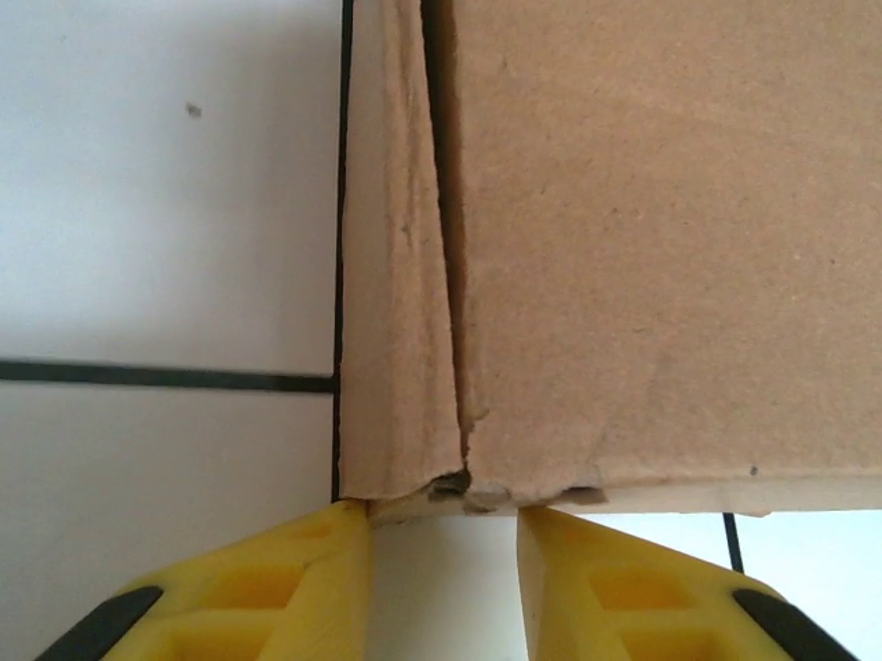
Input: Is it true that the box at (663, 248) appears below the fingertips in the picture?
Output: no
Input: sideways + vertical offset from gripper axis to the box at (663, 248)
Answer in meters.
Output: right: 0.032 meters and up: 0.048 meters
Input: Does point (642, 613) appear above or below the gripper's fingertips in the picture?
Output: below
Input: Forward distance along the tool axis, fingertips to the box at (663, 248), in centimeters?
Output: 0.8 centimeters
